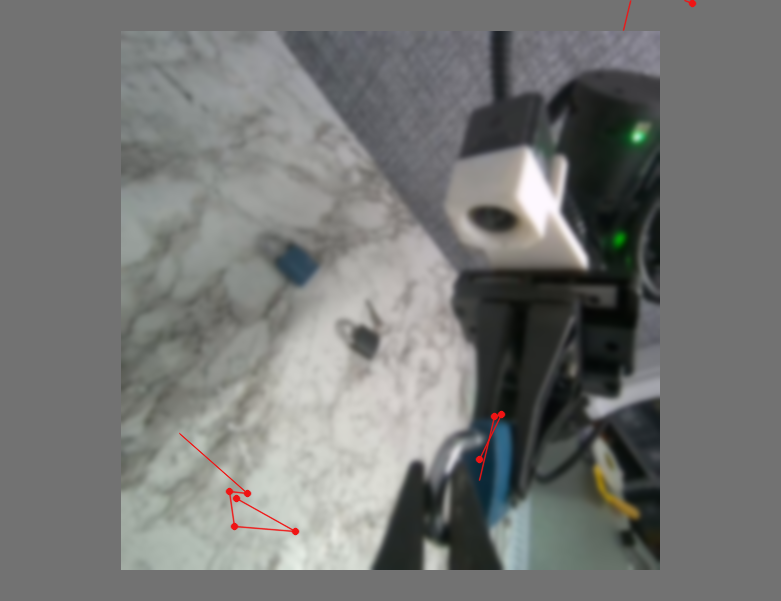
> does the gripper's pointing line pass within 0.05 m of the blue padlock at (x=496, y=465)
Yes
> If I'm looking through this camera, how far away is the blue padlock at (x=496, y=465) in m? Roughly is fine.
About 0.12 m.
